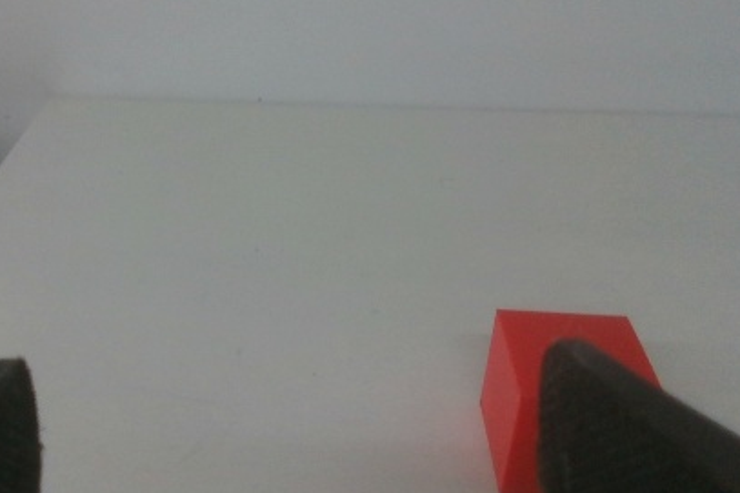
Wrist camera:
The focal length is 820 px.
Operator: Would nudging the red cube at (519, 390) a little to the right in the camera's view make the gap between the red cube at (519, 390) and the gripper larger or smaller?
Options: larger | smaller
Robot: larger
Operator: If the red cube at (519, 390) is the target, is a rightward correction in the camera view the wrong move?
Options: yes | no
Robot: no
